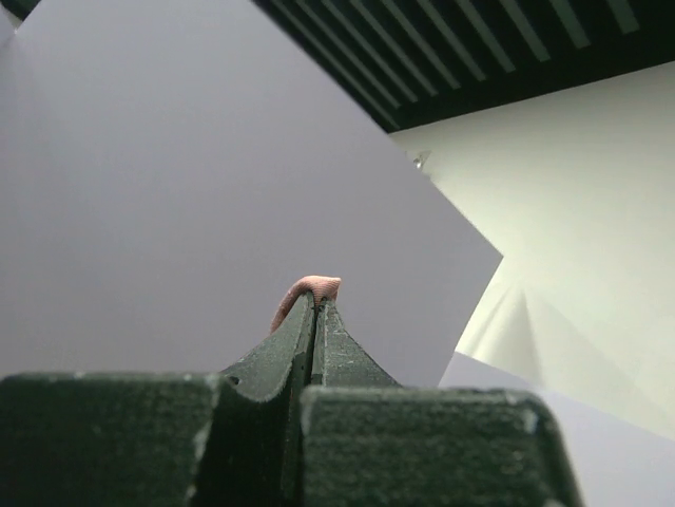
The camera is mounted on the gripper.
The estimated depth of the spot at pixel <408, 87> from the camera is 123 inches.
Looking at the spot at pixel <75, 325> and the spot at pixel <446, 168>, the camera sits closer to the spot at pixel <75, 325>.
For the spot at pixel <294, 381> versus the spot at pixel <112, 134>, the deeper object is the spot at pixel <112, 134>.
Looking through the camera, the spot at pixel <499, 33> is about 92 inches away.
Looking through the camera, the spot at pixel <116, 368> is about 31 inches away.
Taking depth into account, the spot at pixel <499, 33> and the spot at pixel <116, 368> are 100 inches apart.
